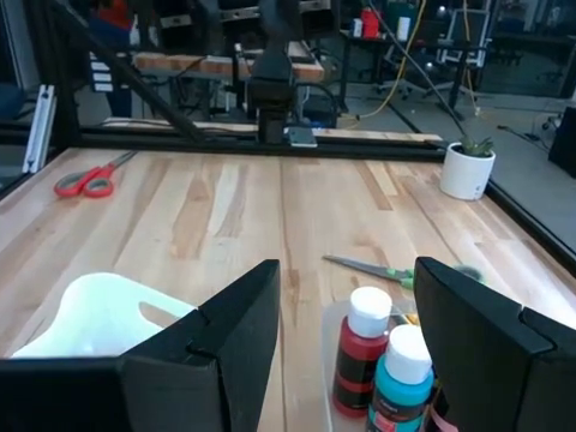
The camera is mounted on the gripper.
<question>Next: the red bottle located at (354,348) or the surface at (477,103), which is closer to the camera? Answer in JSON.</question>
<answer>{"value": "red bottle located at (354,348)"}</answer>
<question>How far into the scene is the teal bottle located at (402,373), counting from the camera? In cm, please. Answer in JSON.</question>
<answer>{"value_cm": 22.1}</answer>
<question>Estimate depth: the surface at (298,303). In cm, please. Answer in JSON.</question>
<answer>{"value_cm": 39.4}</answer>
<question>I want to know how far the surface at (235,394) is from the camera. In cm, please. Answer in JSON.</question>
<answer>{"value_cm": 6.8}</answer>
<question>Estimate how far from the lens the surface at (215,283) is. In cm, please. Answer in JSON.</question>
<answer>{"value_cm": 41.6}</answer>
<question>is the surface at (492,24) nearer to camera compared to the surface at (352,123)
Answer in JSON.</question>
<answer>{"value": false}</answer>
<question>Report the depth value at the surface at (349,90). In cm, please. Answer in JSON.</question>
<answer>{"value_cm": 485.4}</answer>
